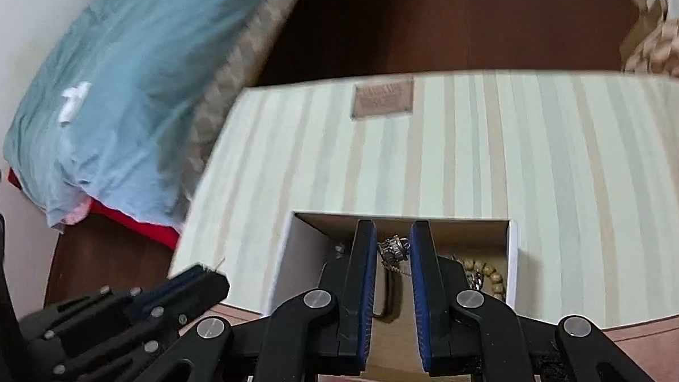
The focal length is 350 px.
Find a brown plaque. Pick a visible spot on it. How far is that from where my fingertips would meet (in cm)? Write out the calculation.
Where the fingertips would meet: pixel (395, 237), depth: about 12.9 cm
Brown plaque: pixel (393, 97), depth: about 39.9 cm
Forward = object depth - fingertip depth = 39.9 - 12.9 = 27.0 cm
Right of the fingertips: about 0.0 cm
Down from the fingertips: about -8.7 cm
Total distance = sqrt(forward^2 + right^2 + down^2) = sqrt(27.0^2 + 0.0^2 + (-8.7)^2) = 28.4 cm
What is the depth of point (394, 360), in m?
0.250
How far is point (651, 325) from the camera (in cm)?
19.5
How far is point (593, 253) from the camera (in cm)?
24.6
